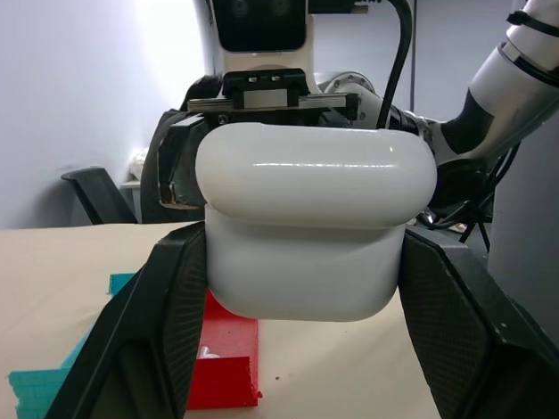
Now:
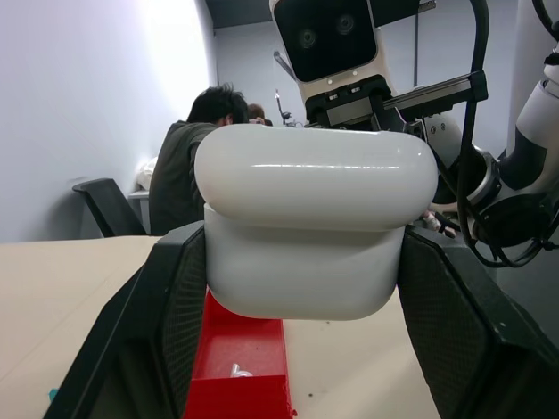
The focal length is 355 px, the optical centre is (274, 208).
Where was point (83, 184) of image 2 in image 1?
[72, 173]
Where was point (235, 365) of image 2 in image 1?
[205, 347]
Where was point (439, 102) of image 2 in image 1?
moved
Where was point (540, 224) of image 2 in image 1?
moved
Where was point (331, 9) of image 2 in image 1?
out of view
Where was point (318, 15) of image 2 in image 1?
out of view
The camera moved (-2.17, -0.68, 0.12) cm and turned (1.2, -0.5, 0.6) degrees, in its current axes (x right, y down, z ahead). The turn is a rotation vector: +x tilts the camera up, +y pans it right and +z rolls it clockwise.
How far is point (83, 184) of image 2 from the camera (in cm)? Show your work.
In image 1: (72, 173)
Lens distortion: small
With the camera's turn undone = (72, 173) rotated by (-1.2, 0.5, -0.6) degrees = (76, 183)
Disparity in x = 76 - 83 = -7 px, too small to triangulate
Depth: about 105.6 cm
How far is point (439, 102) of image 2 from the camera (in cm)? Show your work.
In image 1: it moved, so can't triangulate
Depth: about 16.2 cm
